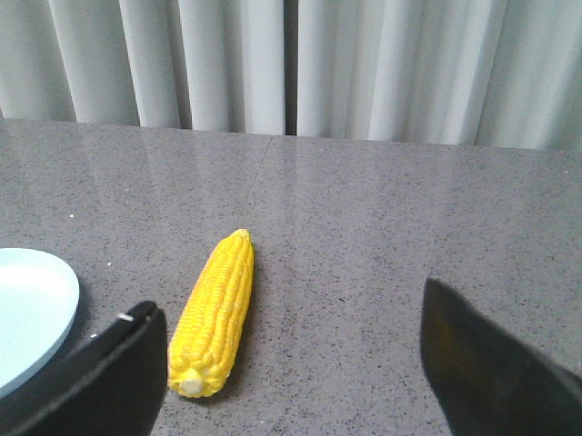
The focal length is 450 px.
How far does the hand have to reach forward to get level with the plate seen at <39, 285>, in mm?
261 mm

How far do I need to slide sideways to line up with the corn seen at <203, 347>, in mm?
61 mm left

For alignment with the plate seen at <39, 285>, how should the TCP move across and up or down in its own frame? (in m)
0.231 m left and 0.140 m down

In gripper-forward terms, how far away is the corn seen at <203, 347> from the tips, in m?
0.151 m

